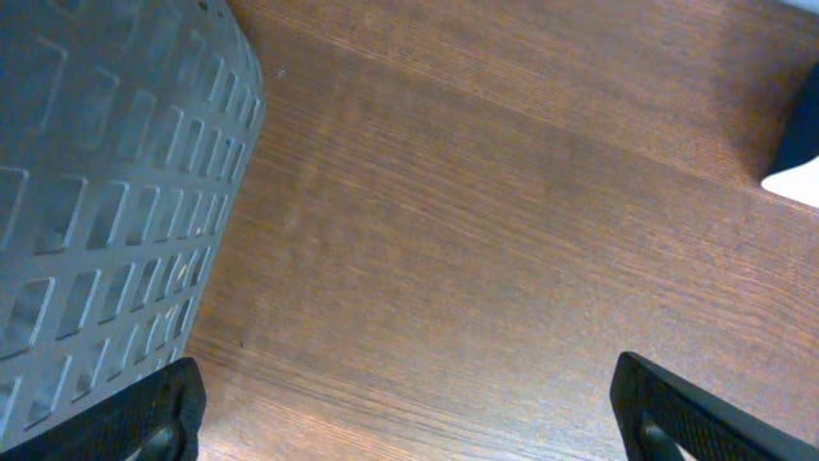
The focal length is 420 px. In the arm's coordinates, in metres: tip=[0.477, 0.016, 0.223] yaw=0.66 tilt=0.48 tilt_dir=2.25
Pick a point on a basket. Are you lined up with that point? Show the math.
Basket: at (104, 218)
Spot straight below the gripper: (412, 280)
Error right in the image ~ -0.118 m
Error up in the image ~ 0.039 m
Image right, in the arm's axes = (cos(yaw), sin(yaw)) = (cos(0.66), sin(0.66)) = (0.790, 0.613)
Image up, in the arm's axes = (-sin(yaw), cos(yaw)) = (-0.613, 0.790)
Move = error right * image right + error up * image up = -0.118 * (0.790, 0.613) + 0.039 * (-0.613, 0.790) = (-0.117, -0.042) m
New position = tip + move = (0.477, 0.016) + (-0.117, -0.042) = (0.360, -0.026) m
Distance to move = sqrt((-0.117)**2 + (-0.042)**2) = 0.124 m
Lined up (within 0.02 m)? 0.124 >= 0.02, so no
